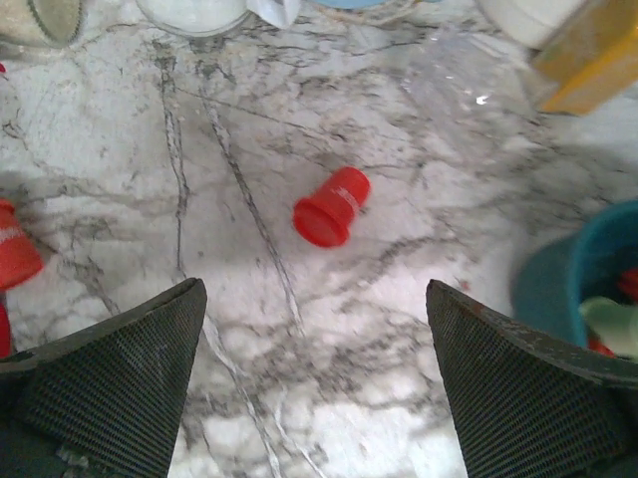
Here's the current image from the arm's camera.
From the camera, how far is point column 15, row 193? Approx. 223 millimetres.
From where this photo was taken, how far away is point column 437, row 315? Approx. 135 millimetres.
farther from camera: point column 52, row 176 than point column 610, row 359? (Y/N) Y.
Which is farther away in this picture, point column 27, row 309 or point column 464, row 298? Point column 27, row 309.
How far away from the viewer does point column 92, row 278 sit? Approx. 218 millimetres.
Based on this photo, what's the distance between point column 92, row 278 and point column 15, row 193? Approx. 68 millimetres.
